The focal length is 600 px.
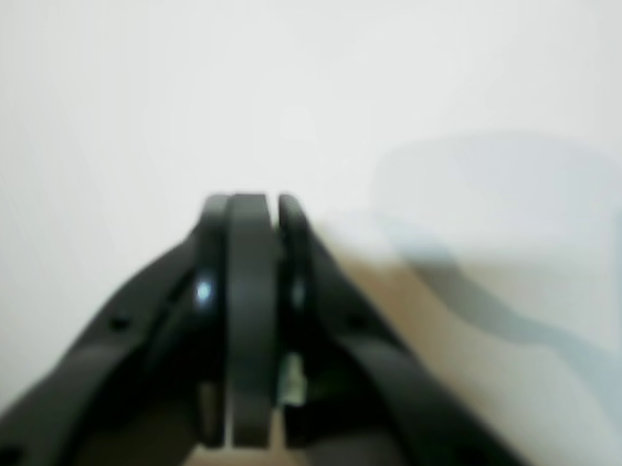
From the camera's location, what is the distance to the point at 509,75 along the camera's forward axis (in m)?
0.112

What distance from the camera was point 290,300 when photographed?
9.8cm

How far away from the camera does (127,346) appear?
80 mm

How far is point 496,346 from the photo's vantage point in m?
0.135

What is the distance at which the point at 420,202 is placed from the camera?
0.134 metres

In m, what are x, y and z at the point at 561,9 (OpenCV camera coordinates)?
(0.040, -0.036, 0.103)

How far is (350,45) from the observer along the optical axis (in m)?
0.130

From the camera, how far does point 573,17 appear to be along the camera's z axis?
4.04 inches

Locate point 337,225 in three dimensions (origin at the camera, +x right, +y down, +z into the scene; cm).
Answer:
(0.6, -0.2, 15.1)

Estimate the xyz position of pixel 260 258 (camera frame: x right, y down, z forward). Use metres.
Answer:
(-0.009, 0.004, 0.097)

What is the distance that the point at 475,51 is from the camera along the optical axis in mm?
114

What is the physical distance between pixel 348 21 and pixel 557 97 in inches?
1.76

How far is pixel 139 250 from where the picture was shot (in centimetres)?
21.1
